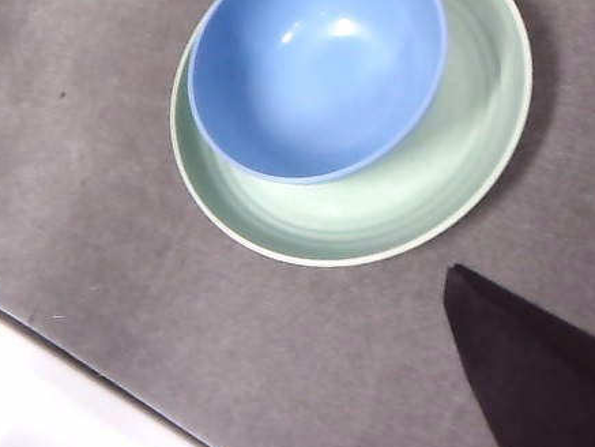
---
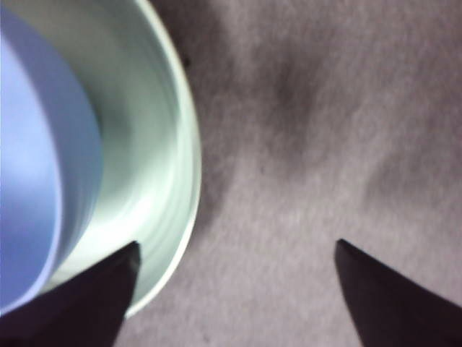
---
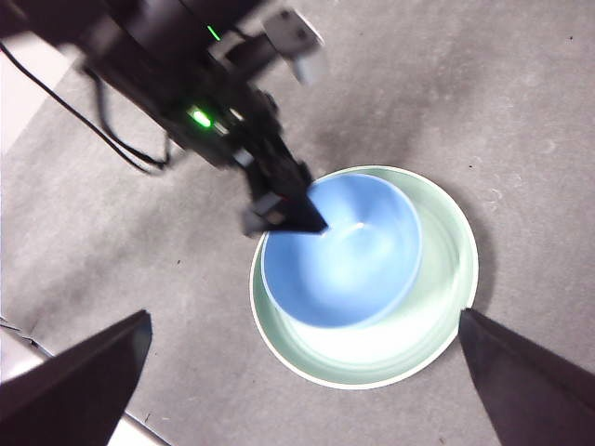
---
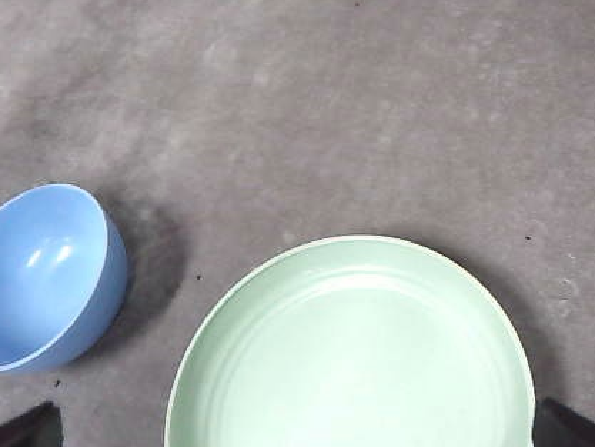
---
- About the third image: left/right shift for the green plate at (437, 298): right: 10.8 centimeters
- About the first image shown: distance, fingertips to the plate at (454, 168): 22.6 centimeters
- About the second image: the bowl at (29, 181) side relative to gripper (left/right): left
